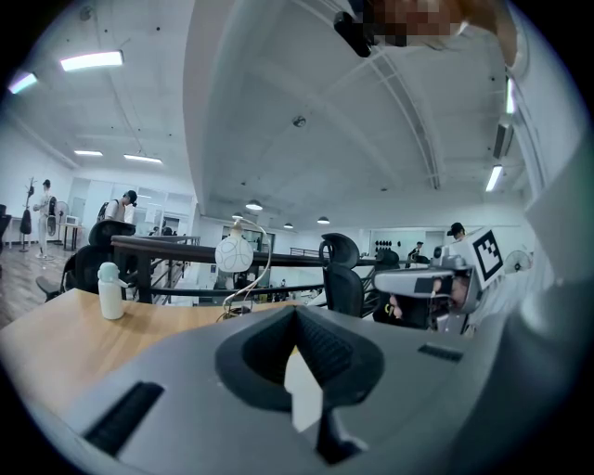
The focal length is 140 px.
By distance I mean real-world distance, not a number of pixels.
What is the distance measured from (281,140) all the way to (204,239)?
536.6 centimetres

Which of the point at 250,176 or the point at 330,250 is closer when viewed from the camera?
the point at 330,250

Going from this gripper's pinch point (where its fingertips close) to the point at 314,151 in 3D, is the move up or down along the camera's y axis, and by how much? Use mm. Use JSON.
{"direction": "up", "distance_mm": 2089}

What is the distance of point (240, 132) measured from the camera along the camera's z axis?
7.921 feet

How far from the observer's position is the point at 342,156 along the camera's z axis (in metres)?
3.04

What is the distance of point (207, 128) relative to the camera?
51.17 inches

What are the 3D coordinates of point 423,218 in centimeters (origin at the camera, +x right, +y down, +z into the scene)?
(486.9, -72.5, 423.3)

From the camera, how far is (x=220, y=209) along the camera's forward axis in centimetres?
593.3

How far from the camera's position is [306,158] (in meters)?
3.23

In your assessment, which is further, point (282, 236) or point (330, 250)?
point (282, 236)

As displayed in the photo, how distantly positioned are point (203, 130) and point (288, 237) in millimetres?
6426

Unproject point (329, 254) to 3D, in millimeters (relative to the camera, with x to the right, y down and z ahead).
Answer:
(174, 90, 709)

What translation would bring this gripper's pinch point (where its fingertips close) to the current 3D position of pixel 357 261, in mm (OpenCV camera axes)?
(253, 48, 451)

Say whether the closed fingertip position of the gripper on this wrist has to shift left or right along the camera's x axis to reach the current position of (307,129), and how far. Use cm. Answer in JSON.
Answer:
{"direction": "right", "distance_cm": 21.5}

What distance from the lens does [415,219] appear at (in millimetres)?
4394

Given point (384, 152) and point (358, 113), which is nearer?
point (358, 113)

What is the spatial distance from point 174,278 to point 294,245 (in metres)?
5.99

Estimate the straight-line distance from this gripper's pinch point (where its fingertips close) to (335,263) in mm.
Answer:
557

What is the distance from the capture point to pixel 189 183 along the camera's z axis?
146.08 inches

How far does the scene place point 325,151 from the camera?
2.96 m

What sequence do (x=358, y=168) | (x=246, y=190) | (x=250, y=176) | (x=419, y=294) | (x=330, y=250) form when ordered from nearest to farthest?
(x=419, y=294), (x=330, y=250), (x=358, y=168), (x=250, y=176), (x=246, y=190)

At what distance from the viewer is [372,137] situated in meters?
2.32

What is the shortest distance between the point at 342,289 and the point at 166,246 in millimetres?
842

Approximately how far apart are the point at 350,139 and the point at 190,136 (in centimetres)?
284.2

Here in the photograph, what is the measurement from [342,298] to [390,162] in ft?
12.73

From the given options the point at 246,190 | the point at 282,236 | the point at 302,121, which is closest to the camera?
the point at 302,121

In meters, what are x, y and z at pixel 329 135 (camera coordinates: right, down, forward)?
(0.690, -2.092, 2.463)
